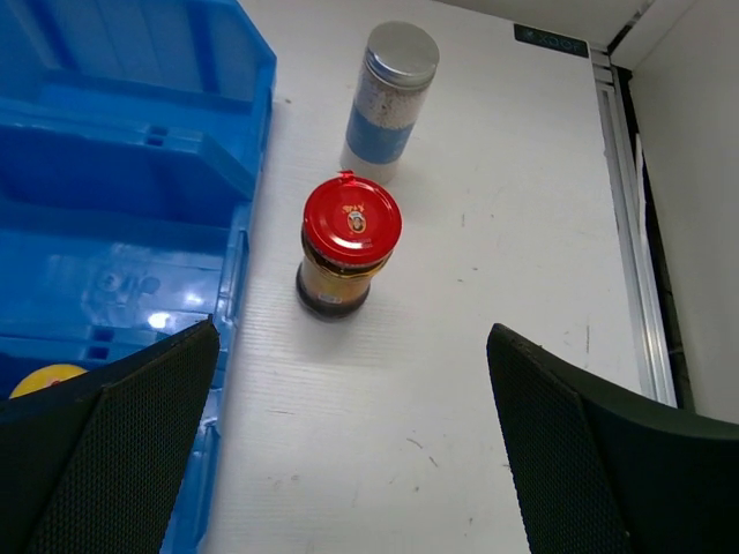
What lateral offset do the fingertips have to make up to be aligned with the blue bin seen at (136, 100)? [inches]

left: 9.1 inches

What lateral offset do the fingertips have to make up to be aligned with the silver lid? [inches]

right: 1.1 inches

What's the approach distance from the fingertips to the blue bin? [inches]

13.5 inches

